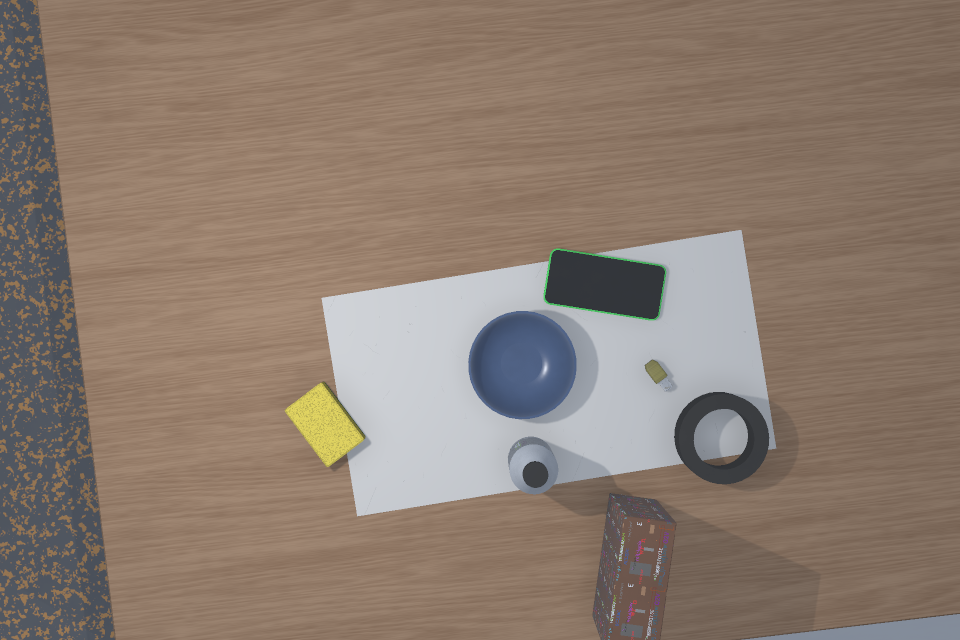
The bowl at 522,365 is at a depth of 2.03 m.
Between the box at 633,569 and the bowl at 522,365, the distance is 0.33 m.
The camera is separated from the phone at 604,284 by 2.02 m.
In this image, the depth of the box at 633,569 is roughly 1.82 m.
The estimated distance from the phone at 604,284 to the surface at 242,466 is 0.52 m.
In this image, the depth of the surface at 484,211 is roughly 2.03 m.
